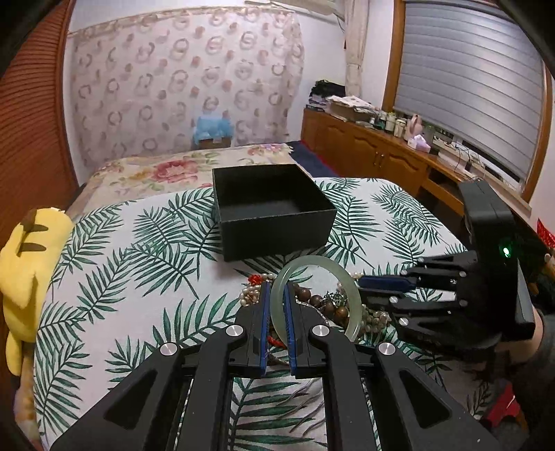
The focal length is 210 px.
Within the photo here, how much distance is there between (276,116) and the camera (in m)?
1.932

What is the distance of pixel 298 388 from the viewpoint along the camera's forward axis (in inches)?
5.38

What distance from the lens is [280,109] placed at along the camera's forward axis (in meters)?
1.905

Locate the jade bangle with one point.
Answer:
(314,295)

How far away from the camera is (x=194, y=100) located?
1.567m

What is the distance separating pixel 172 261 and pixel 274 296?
0.153 metres

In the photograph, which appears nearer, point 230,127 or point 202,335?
point 202,335

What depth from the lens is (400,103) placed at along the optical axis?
1433 mm

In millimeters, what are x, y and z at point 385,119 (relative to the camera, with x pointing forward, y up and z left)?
(1496, 1028, -955)

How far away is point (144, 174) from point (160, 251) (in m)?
1.012

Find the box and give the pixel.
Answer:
(271, 212)

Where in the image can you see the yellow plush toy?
[24, 278]

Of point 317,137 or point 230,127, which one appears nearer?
point 230,127

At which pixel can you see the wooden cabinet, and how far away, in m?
(382, 153), 1.322 m

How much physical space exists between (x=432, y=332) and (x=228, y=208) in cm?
28.6

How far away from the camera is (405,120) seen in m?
1.372

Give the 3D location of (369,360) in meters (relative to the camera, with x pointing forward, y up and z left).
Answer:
(0.066, -0.048, -0.036)

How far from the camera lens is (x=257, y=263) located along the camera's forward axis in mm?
235

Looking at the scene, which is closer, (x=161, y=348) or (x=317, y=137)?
(x=161, y=348)

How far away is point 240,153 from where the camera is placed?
4.166 ft

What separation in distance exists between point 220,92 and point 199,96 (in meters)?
0.203
